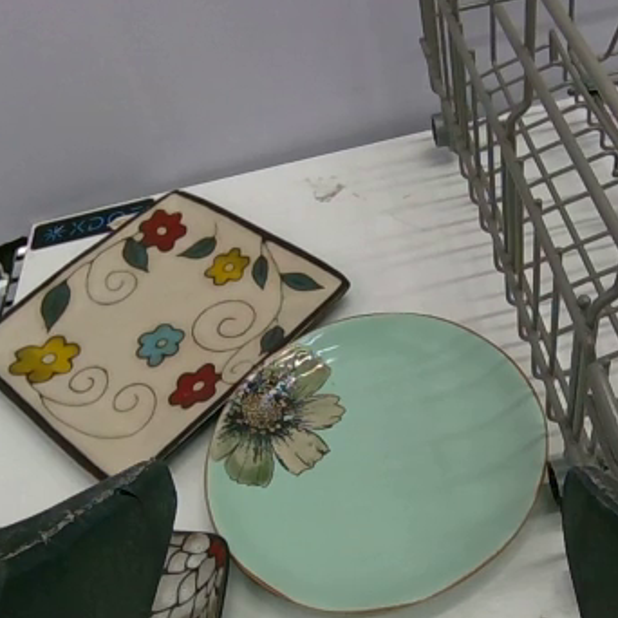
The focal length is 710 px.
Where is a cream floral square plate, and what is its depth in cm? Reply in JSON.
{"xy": [123, 353], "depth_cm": 50.6}
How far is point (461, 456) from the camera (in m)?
0.410
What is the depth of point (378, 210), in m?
0.558
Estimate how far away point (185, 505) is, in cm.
42.9
